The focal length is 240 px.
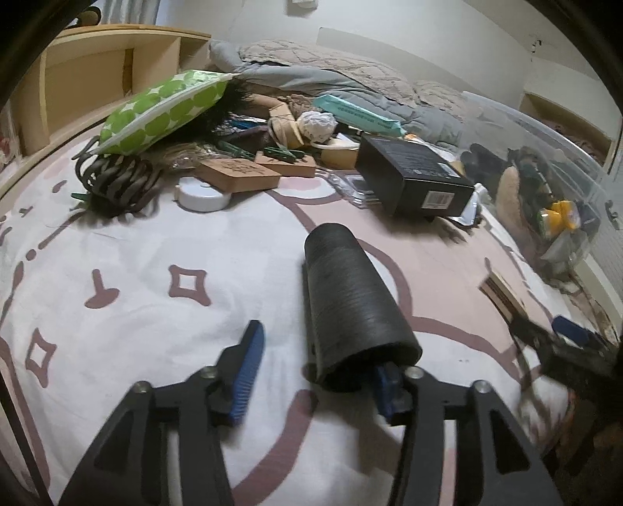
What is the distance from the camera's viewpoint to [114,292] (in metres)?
0.105

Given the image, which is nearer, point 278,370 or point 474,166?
point 278,370

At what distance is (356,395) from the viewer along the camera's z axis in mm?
99

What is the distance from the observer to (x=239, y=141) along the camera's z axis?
28.1 cm

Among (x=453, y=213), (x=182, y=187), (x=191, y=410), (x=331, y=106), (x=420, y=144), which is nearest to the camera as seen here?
(x=191, y=410)

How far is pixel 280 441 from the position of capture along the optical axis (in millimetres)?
79

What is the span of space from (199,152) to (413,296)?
0.242 meters

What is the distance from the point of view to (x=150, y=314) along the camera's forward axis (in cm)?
10.4

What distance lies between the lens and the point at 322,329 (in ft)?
0.323

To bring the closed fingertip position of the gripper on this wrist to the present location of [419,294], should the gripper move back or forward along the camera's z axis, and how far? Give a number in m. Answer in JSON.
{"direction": "forward", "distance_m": 0.026}

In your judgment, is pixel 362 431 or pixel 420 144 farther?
pixel 420 144

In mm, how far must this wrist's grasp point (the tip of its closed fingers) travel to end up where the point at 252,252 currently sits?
65

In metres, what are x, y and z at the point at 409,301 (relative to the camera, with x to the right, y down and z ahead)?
(0.067, 0.024, 0.150)

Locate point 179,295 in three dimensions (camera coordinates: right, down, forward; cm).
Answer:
(-7.1, 1.6, 11.7)

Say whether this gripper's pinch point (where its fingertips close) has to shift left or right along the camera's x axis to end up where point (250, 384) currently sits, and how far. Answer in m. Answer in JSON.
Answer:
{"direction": "left", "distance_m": 0.023}

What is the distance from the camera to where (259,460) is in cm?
7.1

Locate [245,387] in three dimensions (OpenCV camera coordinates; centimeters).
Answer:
(-2.4, 4.6, 8.1)

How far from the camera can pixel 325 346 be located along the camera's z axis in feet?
0.301

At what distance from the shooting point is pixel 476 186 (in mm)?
285

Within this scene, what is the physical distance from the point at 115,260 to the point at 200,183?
10.7cm

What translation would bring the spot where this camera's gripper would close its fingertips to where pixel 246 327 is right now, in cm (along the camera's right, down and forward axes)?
(-2.9, -0.6, -2.3)

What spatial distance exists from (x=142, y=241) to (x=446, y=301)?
8.87 inches

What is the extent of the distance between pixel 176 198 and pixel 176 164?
0.035m

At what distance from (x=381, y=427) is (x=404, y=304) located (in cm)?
8.2

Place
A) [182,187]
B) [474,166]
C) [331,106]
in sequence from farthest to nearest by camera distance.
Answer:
[474,166] → [331,106] → [182,187]

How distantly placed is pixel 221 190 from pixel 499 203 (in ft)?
1.421

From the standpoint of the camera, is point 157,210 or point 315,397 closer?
point 315,397
